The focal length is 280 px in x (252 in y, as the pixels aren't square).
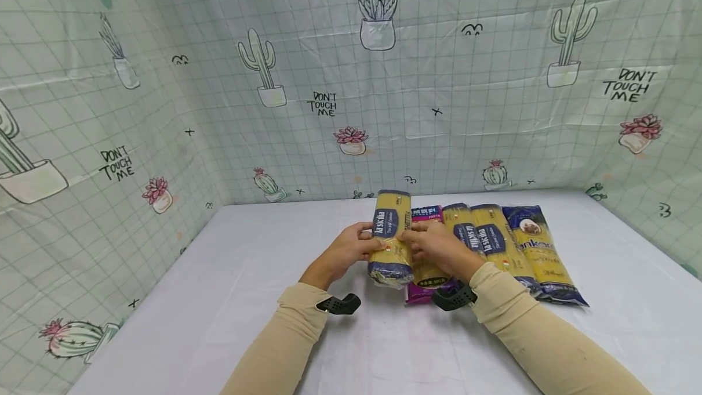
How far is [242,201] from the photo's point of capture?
84.2 centimetres

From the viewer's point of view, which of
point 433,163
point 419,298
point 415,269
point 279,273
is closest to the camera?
point 419,298

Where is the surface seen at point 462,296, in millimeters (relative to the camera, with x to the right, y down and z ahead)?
(163, 161, 411)

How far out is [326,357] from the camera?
0.420 meters

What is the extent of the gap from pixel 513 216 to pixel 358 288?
0.390 m

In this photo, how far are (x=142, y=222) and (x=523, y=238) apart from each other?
0.734 m

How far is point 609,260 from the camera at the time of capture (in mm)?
566

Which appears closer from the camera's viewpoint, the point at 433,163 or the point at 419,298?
the point at 419,298

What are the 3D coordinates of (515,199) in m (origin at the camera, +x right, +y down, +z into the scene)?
(0.440, 0.007, 0.757)

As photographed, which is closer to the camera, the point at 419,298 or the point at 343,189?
the point at 419,298

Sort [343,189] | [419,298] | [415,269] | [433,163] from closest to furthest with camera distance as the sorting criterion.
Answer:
[419,298], [415,269], [433,163], [343,189]

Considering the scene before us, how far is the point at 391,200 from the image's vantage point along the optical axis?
0.612m

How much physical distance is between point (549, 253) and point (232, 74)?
75.1 centimetres

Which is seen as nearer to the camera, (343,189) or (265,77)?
(265,77)

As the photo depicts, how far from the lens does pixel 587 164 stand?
2.174ft

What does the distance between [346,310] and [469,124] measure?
506 millimetres

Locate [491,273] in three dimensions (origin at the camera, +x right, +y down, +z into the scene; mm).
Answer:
(197, 119, 395)

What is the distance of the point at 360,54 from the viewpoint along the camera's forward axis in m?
0.579

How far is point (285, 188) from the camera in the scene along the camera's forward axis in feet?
2.673

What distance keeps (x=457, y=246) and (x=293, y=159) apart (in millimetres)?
483

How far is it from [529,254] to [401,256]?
253mm

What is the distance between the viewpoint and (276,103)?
0.649m

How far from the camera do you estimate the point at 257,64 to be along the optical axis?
59.9 cm
